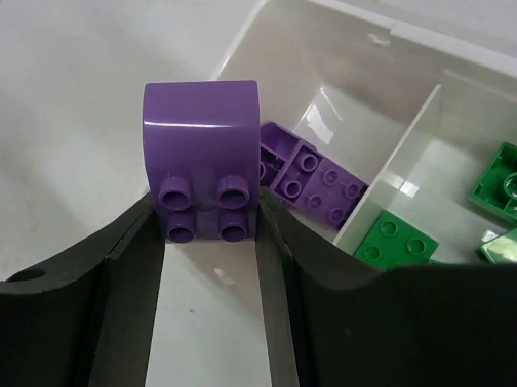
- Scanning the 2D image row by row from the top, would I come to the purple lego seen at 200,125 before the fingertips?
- Yes.
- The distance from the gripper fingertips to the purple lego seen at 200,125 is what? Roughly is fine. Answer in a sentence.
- The purple lego seen at 200,125 sits 5 cm from the gripper's fingertips.
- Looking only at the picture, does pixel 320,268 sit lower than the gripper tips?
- Yes.
